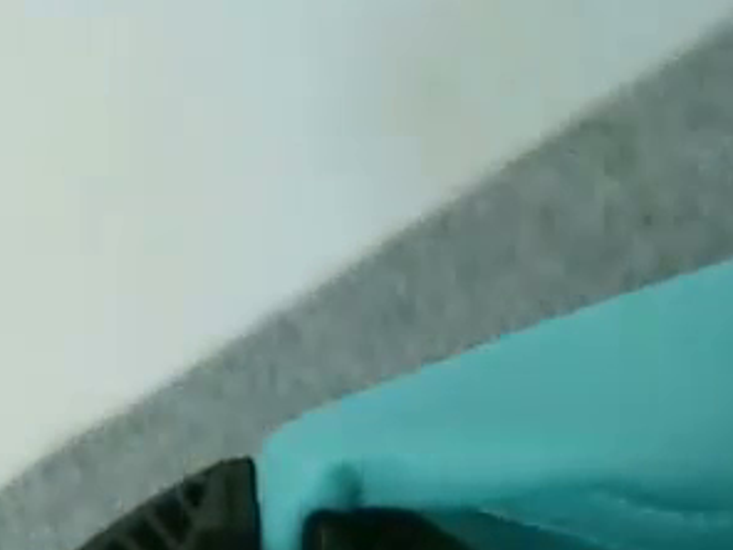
How far is the surface at <555, 53> from me, looking through this camera?
=> ~330 mm
Could you figure out which of the surface at <243, 494> and the surface at <157, 110> is farther away?
=> the surface at <157, 110>
Tell me the distance from the viewpoint to the surface at <439, 149>.
=> ~340 mm
Tell me how far into the scene the surface at <454, 55> sits, measured from the camera.
=> ~322 mm
how far away is the surface at <80, 174> from the camera in this shot
=> ~312 mm
